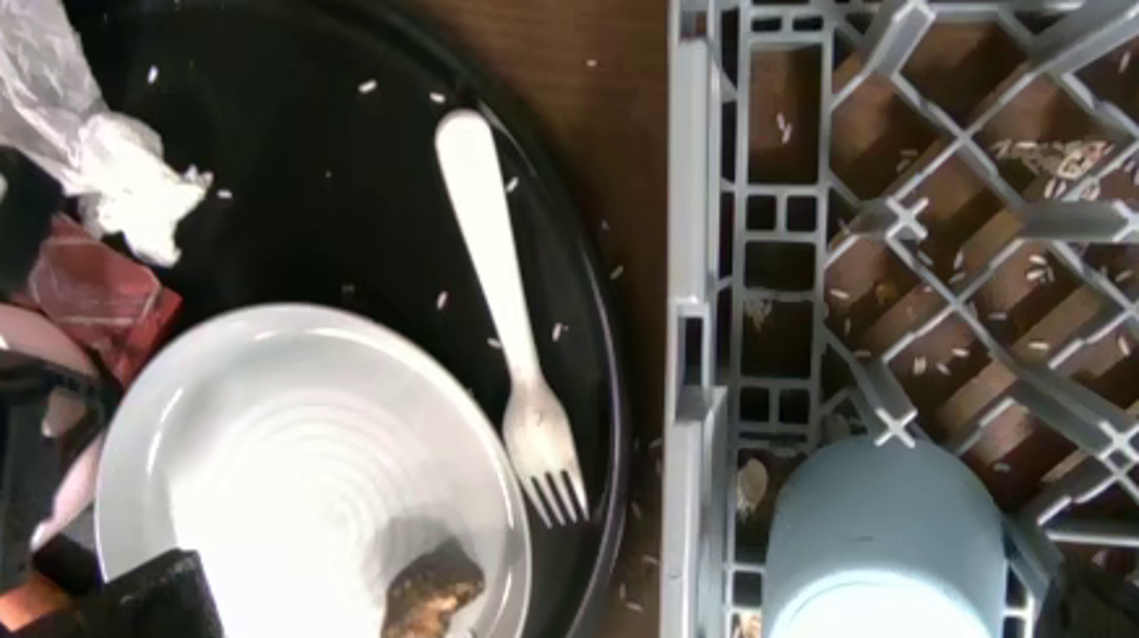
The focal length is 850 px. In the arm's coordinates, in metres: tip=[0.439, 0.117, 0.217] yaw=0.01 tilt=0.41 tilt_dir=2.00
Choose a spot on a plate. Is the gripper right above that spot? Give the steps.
Plate: at (306, 457)
Spot straight below the gripper: (704, 395)
Error right in the image ≈ -0.168 m
Error up in the image ≈ -0.047 m
Image right, in the arm's axes = (cos(yaw), sin(yaw)) = (cos(0.01), sin(0.01)) = (1.000, 0.010)
Image up, in the arm's axes = (-sin(yaw), cos(yaw)) = (-0.010, 1.000)
Move = error right × image right + error up × image up = -0.168 × (1.000, 0.010) + (-0.047) × (-0.010, 1.000) = (-0.168, -0.049) m
New position = tip + move = (0.439, 0.117) + (-0.168, -0.049) = (0.271, 0.068) m
Length of the move = √((-0.168)² + (-0.049)²) = 0.175 m
Lined up (within 0.02 m)? 0.175 ≥ 0.02, so no
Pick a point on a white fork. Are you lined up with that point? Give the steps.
White fork: at (538, 438)
Spot straight below the gripper: (704, 395)
Error right in the image ≈ -0.066 m
Error up in the image ≈ -0.032 m
Image right, in the arm's axes = (cos(yaw), sin(yaw)) = (cos(0.01), sin(0.01)) = (1.000, 0.010)
Image up, in the arm's axes = (-sin(yaw), cos(yaw)) = (-0.010, 1.000)
Move = error right × image right + error up × image up = -0.066 × (1.000, 0.010) + (-0.032) × (-0.010, 1.000) = (-0.066, -0.033) m
New position = tip + move = (0.439, 0.117) + (-0.066, -0.033) = (0.373, 0.084) m
Length of the move = √((-0.066)² + (-0.033)²) = 0.074 m
Lined up (within 0.02 m)? 0.074 ≥ 0.02, so no
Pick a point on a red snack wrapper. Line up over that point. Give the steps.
Red snack wrapper: at (97, 292)
Spot straight below the gripper: (704, 395)
Error right in the image ≈ -0.258 m
Error up in the image ≈ 0.019 m
Image right, in the arm's axes = (cos(yaw), sin(yaw)) = (cos(0.01), sin(0.01)) = (1.000, 0.010)
Image up, in the arm's axes = (-sin(yaw), cos(yaw)) = (-0.010, 1.000)
Move = error right × image right + error up × image up = -0.258 × (1.000, 0.010) + 0.019 × (-0.010, 1.000) = (-0.258, 0.016) m
New position = tip + move = (0.439, 0.117) + (-0.258, 0.016) = (0.181, 0.133) m
Length of the move = √((-0.258)² + 0.016²) = 0.258 m
Lined up already (within 0.02 m)? 0.258 ≥ 0.02, so no
